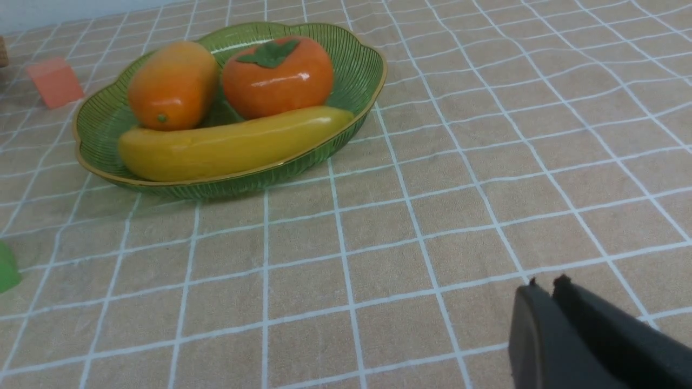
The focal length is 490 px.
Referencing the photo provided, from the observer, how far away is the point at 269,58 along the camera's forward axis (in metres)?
0.386

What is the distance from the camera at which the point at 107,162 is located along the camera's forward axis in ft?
1.248

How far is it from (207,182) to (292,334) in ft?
0.370

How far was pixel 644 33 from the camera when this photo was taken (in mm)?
458

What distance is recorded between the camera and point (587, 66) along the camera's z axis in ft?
1.401

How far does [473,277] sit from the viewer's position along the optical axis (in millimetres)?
276

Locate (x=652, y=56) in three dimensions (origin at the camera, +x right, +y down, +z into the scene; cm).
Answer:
(25.5, -12.6, 42.4)

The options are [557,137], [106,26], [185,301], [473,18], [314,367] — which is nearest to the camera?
[314,367]

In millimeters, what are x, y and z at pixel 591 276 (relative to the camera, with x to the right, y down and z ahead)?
(127, 40, 267)

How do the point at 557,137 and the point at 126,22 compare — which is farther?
the point at 126,22

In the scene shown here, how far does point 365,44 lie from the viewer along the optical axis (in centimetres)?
43.3

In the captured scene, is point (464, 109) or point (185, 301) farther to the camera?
point (464, 109)

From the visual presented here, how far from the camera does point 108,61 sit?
57.6 cm

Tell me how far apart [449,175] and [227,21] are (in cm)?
41.8

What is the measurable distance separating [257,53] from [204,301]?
0.209 meters

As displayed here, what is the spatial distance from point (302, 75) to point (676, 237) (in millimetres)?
269

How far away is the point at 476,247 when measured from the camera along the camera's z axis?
0.960 feet

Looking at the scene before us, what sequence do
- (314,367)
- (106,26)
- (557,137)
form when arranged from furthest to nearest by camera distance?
(106,26)
(557,137)
(314,367)

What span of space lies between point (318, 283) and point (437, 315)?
7.1 centimetres

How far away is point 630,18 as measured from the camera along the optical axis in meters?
0.485

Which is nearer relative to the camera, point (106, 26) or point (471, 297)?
point (471, 297)

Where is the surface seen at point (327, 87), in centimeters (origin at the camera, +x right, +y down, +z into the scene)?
(-2.3, -9.3, 39.6)

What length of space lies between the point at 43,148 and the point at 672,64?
55.3 centimetres
